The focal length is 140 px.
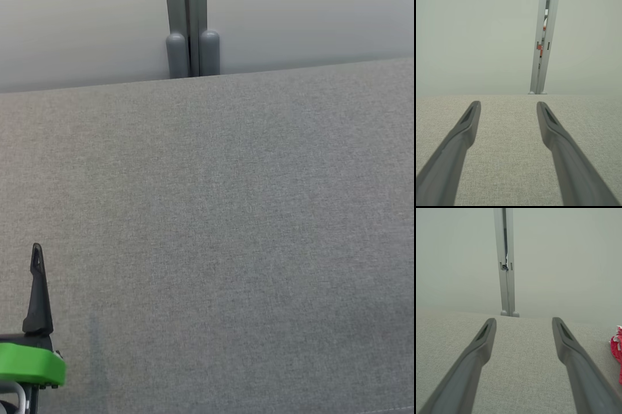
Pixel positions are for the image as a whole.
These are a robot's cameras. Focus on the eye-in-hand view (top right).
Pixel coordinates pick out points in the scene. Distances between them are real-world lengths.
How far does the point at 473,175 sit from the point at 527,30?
620 mm

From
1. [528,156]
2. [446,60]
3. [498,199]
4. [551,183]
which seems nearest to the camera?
[498,199]

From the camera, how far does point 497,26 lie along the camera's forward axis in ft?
1.98

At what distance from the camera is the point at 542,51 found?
27.17 inches

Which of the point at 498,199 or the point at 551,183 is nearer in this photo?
the point at 498,199

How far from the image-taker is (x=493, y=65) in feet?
2.26

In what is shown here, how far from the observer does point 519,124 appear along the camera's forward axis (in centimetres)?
31.6

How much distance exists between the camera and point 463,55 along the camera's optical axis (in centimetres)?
64.5

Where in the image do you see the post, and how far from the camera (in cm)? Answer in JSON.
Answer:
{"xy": [543, 57], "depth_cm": 70.3}

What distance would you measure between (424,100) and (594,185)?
18.67 inches

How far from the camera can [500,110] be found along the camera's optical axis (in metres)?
0.36

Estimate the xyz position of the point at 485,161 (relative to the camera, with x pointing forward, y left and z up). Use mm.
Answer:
(231, 56, -98)

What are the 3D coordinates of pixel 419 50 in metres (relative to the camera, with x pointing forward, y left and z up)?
(0.604, 0.476, 0.252)

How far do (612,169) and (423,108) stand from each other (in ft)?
1.46

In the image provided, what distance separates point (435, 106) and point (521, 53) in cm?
47.0

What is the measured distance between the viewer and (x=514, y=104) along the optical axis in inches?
15.71

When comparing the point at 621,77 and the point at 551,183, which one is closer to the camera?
the point at 551,183

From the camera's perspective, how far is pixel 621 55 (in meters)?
0.75
